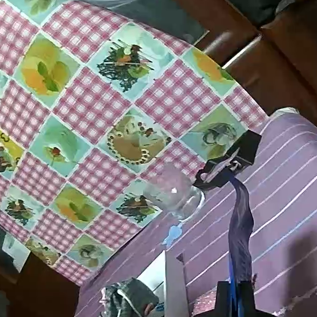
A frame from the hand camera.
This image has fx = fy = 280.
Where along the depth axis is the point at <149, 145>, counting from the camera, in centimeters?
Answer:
60.5 centimeters.
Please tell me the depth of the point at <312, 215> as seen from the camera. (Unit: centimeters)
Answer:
25.7 centimeters.
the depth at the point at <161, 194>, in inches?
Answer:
20.0 inches.
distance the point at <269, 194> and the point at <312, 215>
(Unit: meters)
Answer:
0.101 meters.
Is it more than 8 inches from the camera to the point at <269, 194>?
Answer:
Yes.
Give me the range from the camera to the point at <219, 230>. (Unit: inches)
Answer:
15.8 inches.
